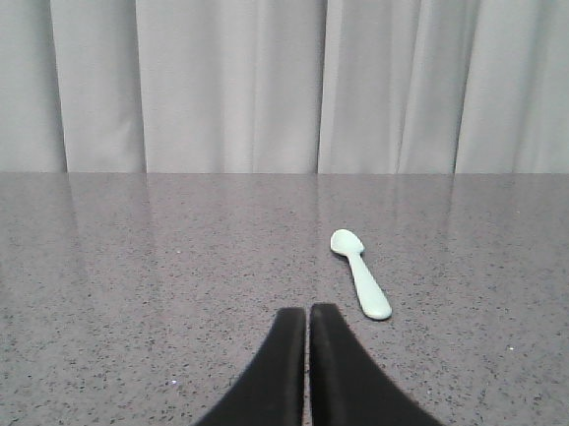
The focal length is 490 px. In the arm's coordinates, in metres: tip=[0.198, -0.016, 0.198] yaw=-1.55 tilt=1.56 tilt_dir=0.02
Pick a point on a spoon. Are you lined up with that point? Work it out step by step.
Spoon: at (347, 245)
Spot straight below the gripper: below the image
Gap right in the image ≈ 0.052 m
Gap up in the image ≈ 0.333 m
Image right, in the arm's axes = (cos(yaw), sin(yaw)) = (cos(-1.55), sin(-1.55)) = (0.021, -1.000)
Image up, in the arm's axes = (-sin(yaw), cos(yaw)) = (1.000, 0.021)
Move = gap right × image right + gap up × image up = 0.052 × (0.021, -1.000) + 0.333 × (1.000, 0.021) = (0.334, -0.045) m
Goal = tip + move = (0.198, -0.016) + (0.334, -0.045) = (0.532, -0.061) m
Length of the move = √(0.334² + (-0.045)²) = 0.337 m
Lined up (within 0.02 m)? 0.337 ≥ 0.02, so no
